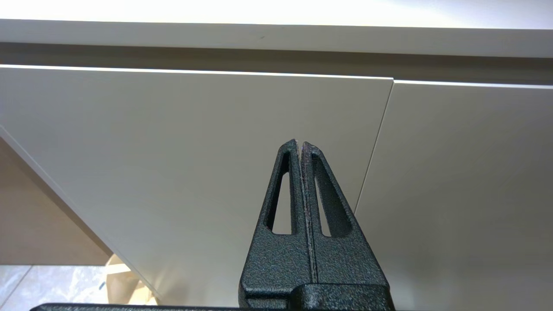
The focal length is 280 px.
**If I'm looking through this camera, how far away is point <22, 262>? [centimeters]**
101.4 cm

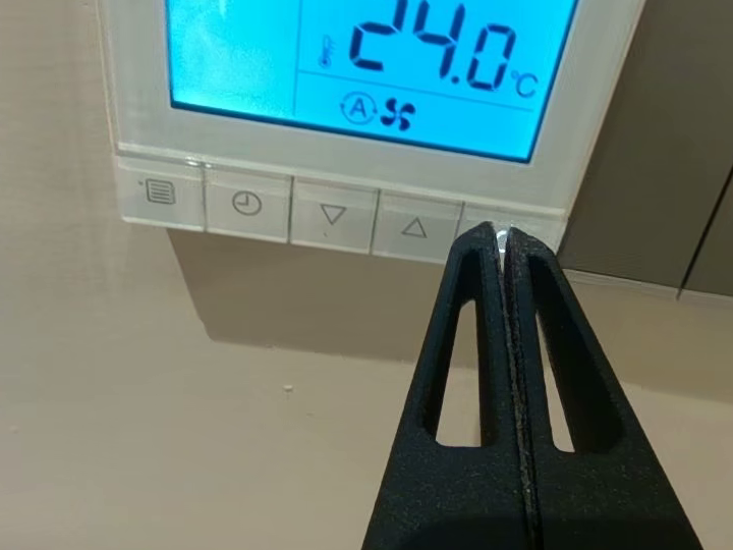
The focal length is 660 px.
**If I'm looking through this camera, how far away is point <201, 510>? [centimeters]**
21.1 cm

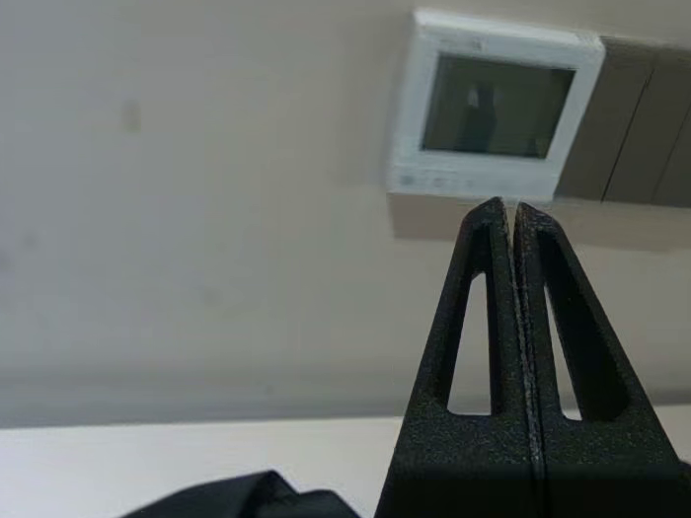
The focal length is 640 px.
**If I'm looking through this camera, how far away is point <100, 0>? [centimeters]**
25.9 cm

